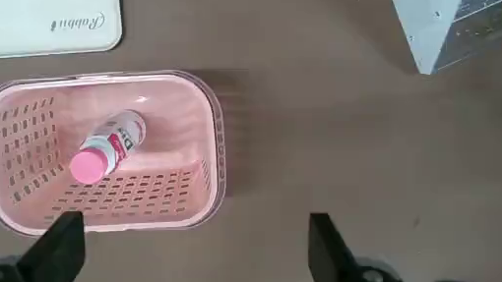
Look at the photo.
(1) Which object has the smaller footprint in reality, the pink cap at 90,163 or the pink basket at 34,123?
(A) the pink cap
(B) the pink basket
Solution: (A)
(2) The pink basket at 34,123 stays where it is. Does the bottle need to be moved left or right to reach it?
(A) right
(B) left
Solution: (B)
